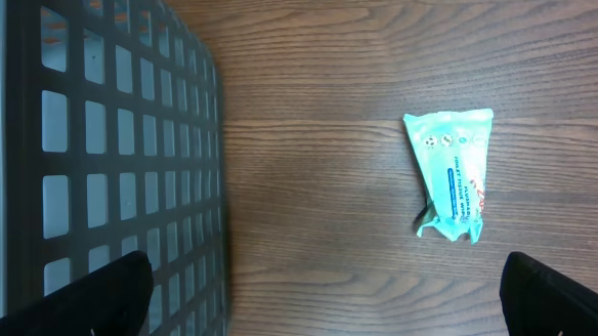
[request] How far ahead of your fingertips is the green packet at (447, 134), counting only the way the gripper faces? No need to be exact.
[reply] 231 mm
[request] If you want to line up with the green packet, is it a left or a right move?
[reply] right
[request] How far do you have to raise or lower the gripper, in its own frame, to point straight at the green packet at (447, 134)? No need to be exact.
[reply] down 55 mm
